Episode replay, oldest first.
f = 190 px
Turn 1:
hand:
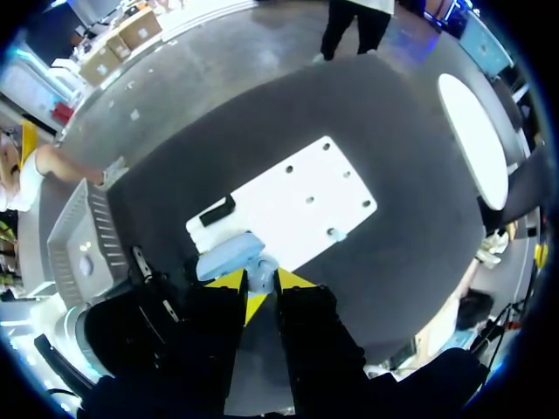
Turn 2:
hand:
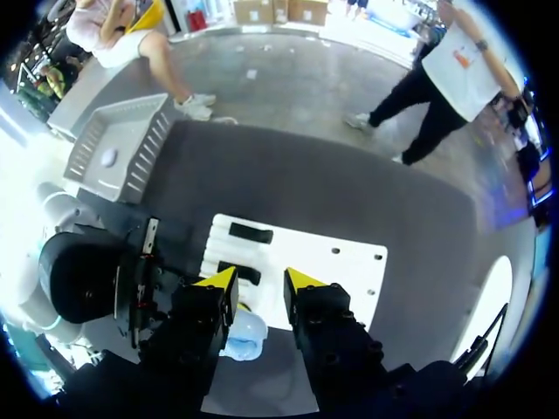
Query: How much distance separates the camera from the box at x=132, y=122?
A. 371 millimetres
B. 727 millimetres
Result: A. 371 millimetres
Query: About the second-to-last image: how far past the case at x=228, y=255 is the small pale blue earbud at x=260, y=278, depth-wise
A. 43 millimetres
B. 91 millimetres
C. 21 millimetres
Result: C. 21 millimetres
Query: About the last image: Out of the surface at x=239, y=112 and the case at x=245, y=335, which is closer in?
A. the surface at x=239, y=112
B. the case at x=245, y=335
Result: B. the case at x=245, y=335
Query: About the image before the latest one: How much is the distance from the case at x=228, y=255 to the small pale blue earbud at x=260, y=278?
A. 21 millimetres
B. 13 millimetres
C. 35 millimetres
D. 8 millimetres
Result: C. 35 millimetres
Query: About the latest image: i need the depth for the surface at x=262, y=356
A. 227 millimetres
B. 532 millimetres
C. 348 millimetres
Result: A. 227 millimetres
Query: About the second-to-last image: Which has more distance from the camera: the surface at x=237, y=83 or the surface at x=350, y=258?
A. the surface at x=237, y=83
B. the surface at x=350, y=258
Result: A. the surface at x=237, y=83
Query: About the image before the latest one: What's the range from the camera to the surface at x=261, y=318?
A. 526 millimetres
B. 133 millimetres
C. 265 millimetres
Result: C. 265 millimetres
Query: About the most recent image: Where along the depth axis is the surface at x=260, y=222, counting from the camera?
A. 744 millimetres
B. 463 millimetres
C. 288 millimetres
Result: C. 288 millimetres
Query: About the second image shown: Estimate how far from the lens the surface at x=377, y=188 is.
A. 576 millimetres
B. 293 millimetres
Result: B. 293 millimetres
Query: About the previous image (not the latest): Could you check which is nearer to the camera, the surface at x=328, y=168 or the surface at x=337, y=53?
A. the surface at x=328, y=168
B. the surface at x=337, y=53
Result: A. the surface at x=328, y=168
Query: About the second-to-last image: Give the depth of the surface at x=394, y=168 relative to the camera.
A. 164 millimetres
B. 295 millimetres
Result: B. 295 millimetres
